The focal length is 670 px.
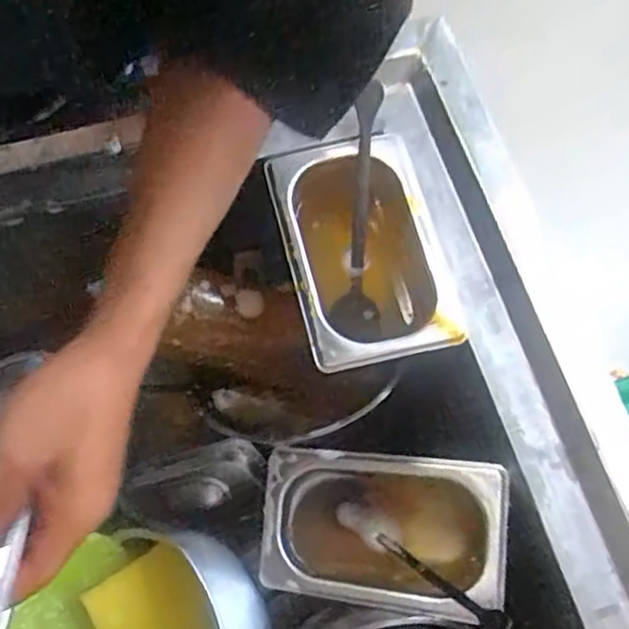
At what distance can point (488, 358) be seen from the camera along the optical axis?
508 millimetres

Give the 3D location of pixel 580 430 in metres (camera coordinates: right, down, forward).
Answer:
(0.183, 0.082, 0.488)

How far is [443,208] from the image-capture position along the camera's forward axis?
1.809 feet

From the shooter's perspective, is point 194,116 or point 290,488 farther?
point 290,488

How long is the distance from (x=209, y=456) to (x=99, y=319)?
29.1 centimetres

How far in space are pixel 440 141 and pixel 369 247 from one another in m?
0.101

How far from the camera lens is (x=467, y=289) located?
0.531 meters

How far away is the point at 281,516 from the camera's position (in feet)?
1.756

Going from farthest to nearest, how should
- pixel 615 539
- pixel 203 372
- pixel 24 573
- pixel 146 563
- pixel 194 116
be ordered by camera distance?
1. pixel 203 372
2. pixel 146 563
3. pixel 615 539
4. pixel 194 116
5. pixel 24 573

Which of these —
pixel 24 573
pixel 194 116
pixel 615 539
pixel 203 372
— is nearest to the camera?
pixel 24 573

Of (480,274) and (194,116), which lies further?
(480,274)

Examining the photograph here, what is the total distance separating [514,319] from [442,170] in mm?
134

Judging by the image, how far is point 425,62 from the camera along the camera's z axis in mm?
591

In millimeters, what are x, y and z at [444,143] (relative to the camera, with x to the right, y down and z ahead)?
(101, -135, 570)

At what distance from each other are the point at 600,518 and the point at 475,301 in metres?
0.174

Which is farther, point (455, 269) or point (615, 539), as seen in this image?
point (455, 269)

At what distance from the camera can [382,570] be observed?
0.550 m

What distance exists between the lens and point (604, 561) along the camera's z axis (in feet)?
1.521

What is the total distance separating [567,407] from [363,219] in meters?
0.210

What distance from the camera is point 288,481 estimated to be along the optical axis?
0.538m

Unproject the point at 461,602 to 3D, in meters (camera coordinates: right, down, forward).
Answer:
(0.103, 0.203, 0.471)

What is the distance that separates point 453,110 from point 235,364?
0.275 m

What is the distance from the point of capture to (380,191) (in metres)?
0.557
